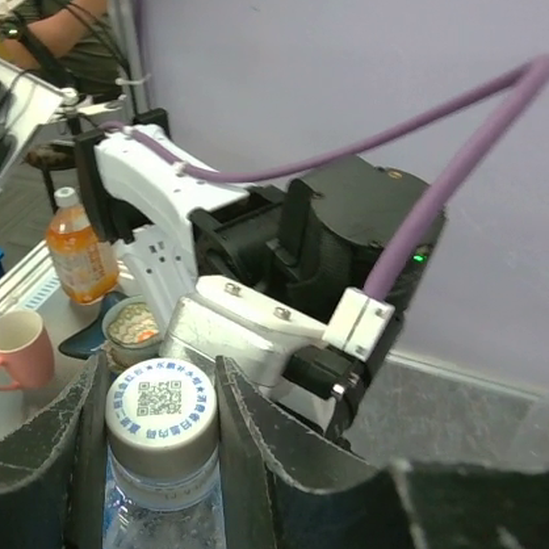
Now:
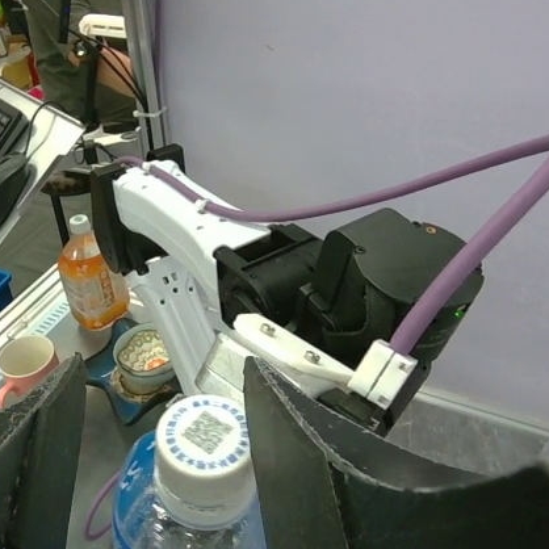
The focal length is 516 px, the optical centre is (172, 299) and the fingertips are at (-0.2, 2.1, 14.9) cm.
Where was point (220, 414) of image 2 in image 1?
[174, 376]
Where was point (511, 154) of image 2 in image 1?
[482, 91]
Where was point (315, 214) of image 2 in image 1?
[291, 172]
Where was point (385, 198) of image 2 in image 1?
[357, 151]
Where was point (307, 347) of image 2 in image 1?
[276, 304]
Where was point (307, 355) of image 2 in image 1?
[277, 311]
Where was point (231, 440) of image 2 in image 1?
[187, 405]
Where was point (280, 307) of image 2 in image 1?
[250, 268]
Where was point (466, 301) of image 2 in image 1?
[427, 242]
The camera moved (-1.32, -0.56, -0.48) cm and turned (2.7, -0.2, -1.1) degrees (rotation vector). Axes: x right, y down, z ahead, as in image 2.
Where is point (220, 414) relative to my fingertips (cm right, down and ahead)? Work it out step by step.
Same point in image 1: (174, 376)
Lens distortion: small
With the camera's turn undone = (174, 376) rotated by (-2.7, 0.2, 1.1) degrees = (174, 401)
Shift in x = 174 - 220 = -46 px
Pixels from centre = 174 - 172 = 2 px
Depth = (focal length * move right - pixels from centre * move ahead) / shift = (516 * (-1.32) - 2 * (-0.48)) / (-46) = (-681.12 - (-0.96)) / (-46) = -680.16 / (-46) = 14.8 cm
Right of the camera = (x - centre x) * depth / focal length = (220 - 172) * 14.8 / 516 = 1.4 cm
Down from the camera = (y - centre y) * depth / focal length = (414 - 299) * 14.8 / 516 = 3.3 cm
Offset = (right, down, depth) - fingertips = (1.4, 3.3, 14.8) - (-0.2, 2.1, 14.9) = (1.6, 1.2, -0.1) cm
Would the fingertips close on that exact spot? yes
